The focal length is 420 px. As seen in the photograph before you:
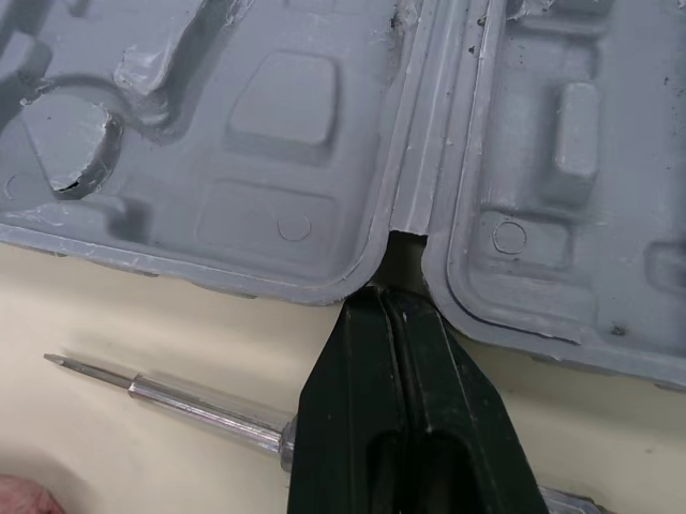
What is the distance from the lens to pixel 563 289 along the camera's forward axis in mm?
93

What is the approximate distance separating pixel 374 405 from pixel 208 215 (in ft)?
0.23

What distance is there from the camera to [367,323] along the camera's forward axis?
0.08 meters

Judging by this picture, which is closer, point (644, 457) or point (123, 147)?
point (644, 457)

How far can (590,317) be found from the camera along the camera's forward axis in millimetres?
91

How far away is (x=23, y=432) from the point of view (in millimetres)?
105

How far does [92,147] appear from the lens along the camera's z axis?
0.365 ft

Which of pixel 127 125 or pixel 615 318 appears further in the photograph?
pixel 127 125

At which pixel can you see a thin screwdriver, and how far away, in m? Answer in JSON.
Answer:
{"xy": [161, 393], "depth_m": 0.103}

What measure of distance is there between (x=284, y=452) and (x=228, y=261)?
1.82 inches

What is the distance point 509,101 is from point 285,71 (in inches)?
2.39

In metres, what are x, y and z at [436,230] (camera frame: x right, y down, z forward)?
(0.018, -0.005, 0.084)

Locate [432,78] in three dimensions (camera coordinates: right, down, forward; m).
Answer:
(0.020, -0.041, 0.095)

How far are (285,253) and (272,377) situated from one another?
3.0cm

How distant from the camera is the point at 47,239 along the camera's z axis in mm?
97

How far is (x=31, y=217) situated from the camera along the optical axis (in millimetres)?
103

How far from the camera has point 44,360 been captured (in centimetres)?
10.9

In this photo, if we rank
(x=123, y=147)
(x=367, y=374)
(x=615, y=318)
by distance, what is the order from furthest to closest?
(x=123, y=147)
(x=615, y=318)
(x=367, y=374)
